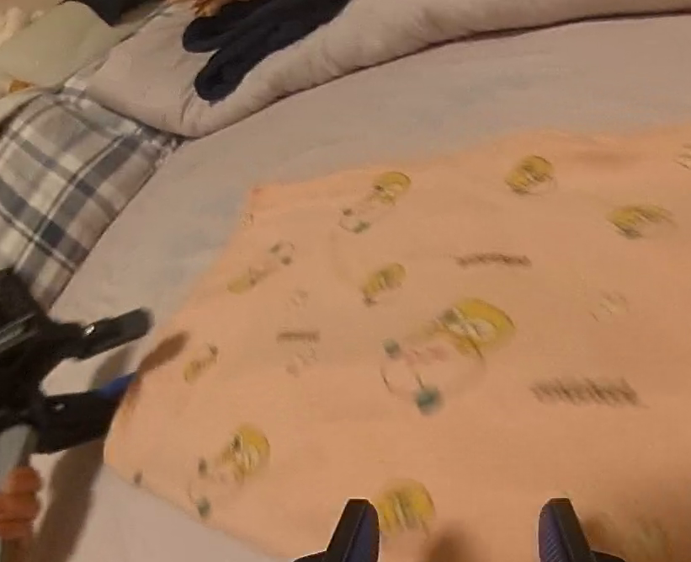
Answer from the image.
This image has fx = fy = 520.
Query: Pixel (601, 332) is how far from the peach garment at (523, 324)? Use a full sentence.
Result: The distance separating the peach garment at (523, 324) and pixel (601, 332) is roughly 2.8 cm.
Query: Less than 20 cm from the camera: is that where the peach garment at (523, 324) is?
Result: yep
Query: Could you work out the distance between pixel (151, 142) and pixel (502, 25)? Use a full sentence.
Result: A string stretched from pixel (151, 142) to pixel (502, 25) would measure 57.8 cm.
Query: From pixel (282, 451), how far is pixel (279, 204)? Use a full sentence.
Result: The vector from pixel (282, 451) to pixel (279, 204) has a length of 20.3 cm.
